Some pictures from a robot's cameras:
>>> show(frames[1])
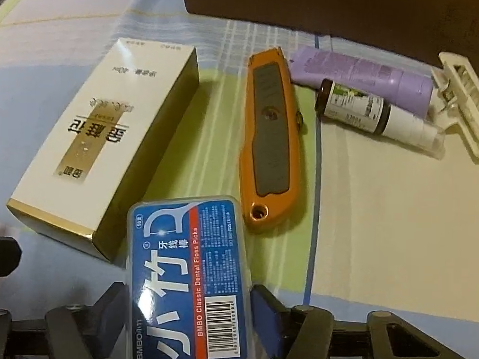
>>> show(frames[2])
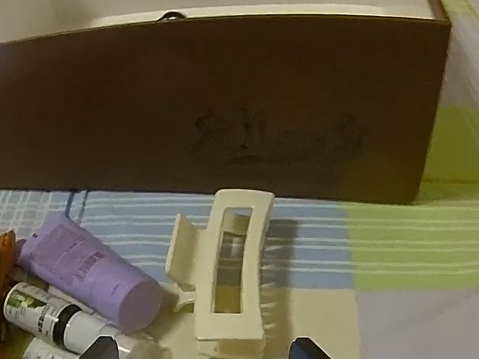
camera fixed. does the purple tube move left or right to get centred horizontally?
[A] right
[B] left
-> A
